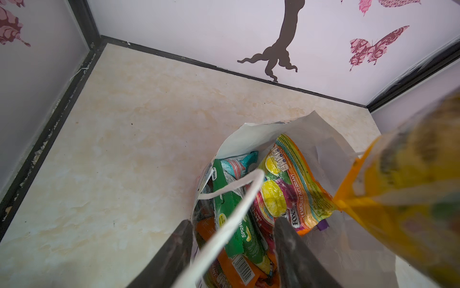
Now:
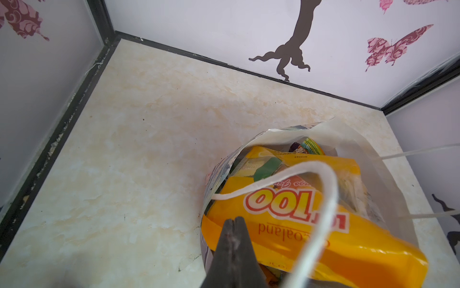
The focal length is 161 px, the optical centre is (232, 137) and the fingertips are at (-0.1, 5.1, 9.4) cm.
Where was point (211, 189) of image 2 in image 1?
[198, 189]
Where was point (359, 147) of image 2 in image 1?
[337, 143]
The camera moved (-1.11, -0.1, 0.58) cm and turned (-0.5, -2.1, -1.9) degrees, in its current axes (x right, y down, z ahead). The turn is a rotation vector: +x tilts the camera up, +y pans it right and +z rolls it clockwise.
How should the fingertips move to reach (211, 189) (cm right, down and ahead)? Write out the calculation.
In image 1: (198, 189)
Lens distortion: small
Without the rotation = (198, 189) rotated by (0.5, 2.1, 1.9) degrees = (203, 186)
Parallax in x = 203 - 211 = -8 px, too small to triangulate
Estimated depth ≈ 15.3 cm
Right of the camera ≈ -2.0 cm
Down from the camera ≈ 4.6 cm
Offset = (right, down, depth) - fingertips = (-2.0, 4.6, 15.3) - (-0.1, 5.1, 9.4) = (-1.9, -0.5, 5.9) cm
Between the fingers? no
